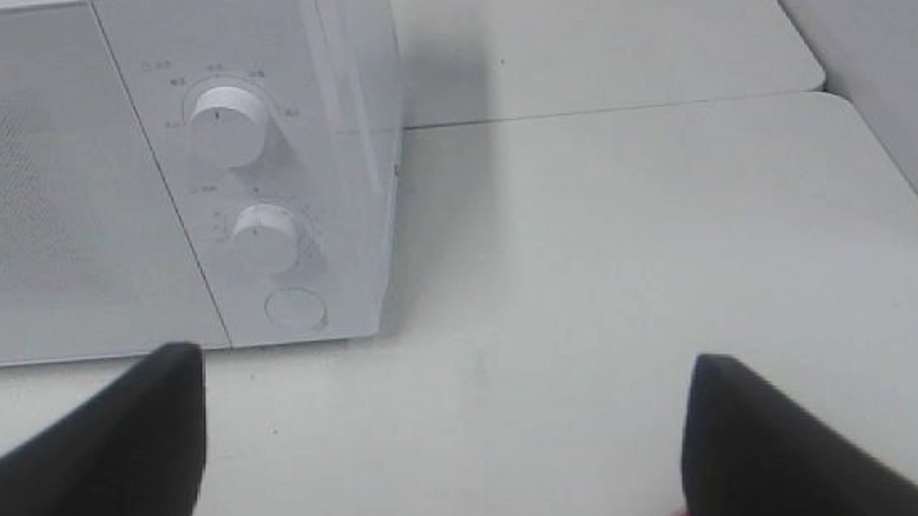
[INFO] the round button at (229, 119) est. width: 3.5 centimeters
